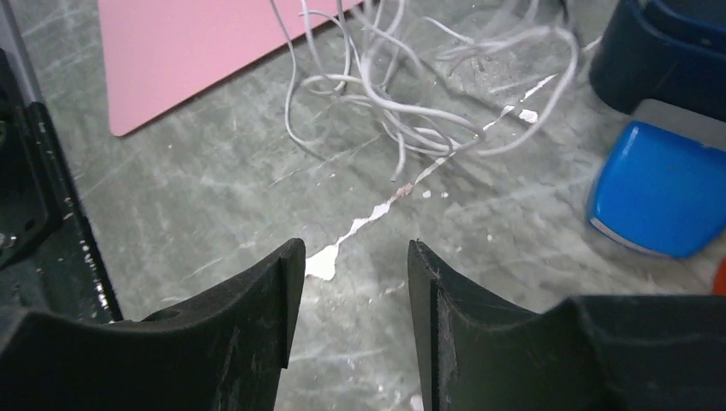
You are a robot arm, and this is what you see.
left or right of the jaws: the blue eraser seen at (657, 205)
right

